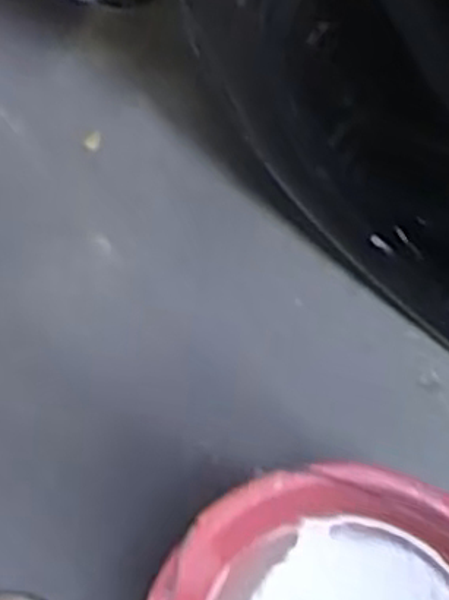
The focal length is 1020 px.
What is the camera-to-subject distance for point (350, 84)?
0.686m

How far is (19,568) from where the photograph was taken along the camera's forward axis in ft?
2.956

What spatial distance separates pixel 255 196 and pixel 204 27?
326mm

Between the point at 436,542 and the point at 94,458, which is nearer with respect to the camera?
the point at 436,542

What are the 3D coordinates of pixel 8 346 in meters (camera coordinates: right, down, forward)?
(-0.204, 0.044, 0.969)

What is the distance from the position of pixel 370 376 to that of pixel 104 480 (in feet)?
0.860

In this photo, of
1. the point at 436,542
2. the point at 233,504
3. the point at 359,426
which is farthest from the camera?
the point at 359,426

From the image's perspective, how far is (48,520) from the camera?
0.912 m

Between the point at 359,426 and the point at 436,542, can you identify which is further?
the point at 359,426

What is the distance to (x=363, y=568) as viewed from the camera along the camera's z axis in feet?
2.903

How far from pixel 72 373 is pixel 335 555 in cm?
29.8

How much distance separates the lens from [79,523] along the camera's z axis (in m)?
0.907

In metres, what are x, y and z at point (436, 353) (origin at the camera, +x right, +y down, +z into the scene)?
(0.199, 0.050, 0.943)

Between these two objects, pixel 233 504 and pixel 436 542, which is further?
pixel 436 542

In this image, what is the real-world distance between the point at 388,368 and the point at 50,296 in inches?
12.88

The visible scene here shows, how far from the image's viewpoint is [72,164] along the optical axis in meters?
1.025

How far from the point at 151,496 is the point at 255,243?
26.1cm

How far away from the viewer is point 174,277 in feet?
3.189

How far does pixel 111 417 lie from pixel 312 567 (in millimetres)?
229

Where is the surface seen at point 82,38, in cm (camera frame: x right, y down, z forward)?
(-14.3, -26.2, 106.3)

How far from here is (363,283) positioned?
38.06 inches

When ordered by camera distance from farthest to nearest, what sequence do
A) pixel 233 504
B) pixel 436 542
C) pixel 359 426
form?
pixel 359 426
pixel 436 542
pixel 233 504

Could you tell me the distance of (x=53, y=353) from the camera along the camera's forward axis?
0.962 m
